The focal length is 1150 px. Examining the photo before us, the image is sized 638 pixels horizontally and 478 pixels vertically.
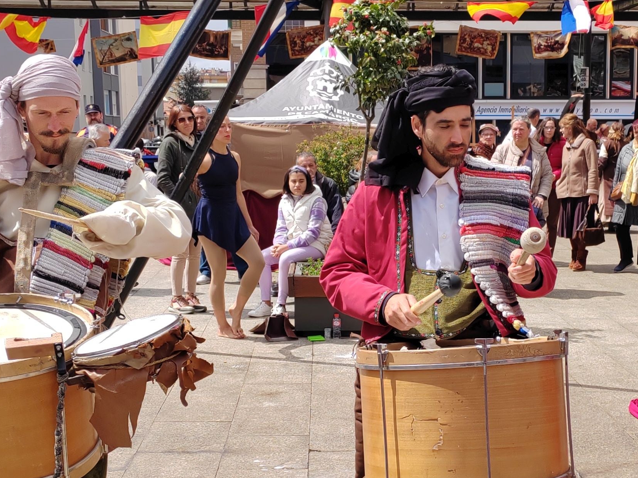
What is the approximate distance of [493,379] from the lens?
3.00 metres

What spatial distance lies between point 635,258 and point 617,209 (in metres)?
1.49

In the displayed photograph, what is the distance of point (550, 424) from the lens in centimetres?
306

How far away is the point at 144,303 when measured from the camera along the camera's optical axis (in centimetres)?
1191

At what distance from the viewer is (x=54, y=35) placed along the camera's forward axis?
56351 mm

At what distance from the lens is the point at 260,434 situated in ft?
22.0

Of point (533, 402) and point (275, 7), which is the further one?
point (275, 7)

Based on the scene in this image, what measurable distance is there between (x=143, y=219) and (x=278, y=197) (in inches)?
397

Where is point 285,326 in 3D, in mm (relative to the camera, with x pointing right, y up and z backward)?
(-284, -773, -10101)

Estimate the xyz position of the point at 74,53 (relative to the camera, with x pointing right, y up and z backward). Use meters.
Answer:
(-3.82, 2.90, -18.92)

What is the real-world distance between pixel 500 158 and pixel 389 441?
464 inches

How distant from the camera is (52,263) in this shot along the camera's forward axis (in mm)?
3740

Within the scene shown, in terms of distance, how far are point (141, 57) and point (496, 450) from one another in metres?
17.3

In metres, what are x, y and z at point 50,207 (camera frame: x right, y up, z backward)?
(-0.84, 0.09, -3.76)

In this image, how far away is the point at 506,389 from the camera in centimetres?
301

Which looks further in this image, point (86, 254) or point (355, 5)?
point (355, 5)

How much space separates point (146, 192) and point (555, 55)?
2038 cm

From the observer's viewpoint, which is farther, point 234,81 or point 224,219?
point 224,219

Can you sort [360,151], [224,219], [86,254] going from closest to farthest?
1. [86,254]
2. [224,219]
3. [360,151]

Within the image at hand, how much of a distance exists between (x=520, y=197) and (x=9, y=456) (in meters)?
1.65

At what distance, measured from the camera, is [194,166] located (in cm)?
461

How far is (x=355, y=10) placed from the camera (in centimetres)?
1295

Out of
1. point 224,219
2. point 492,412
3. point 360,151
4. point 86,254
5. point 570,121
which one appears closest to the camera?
point 492,412
